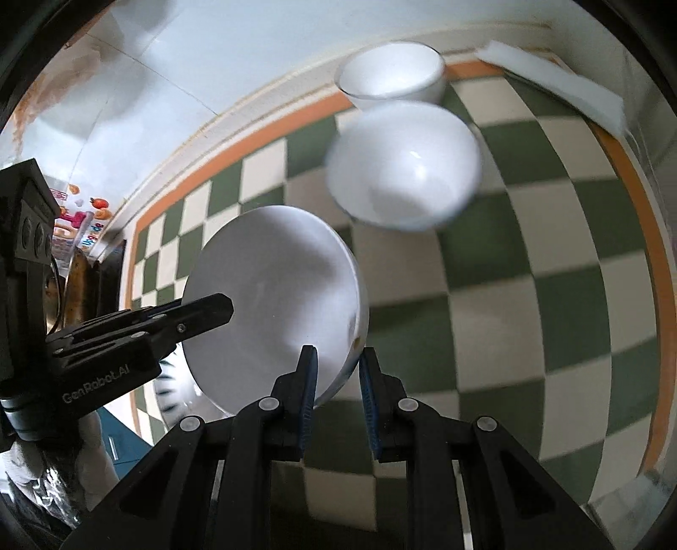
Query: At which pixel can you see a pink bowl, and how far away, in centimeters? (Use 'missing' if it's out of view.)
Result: missing
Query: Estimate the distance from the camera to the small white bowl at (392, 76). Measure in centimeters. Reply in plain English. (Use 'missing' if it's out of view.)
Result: That's 21.1 centimeters.
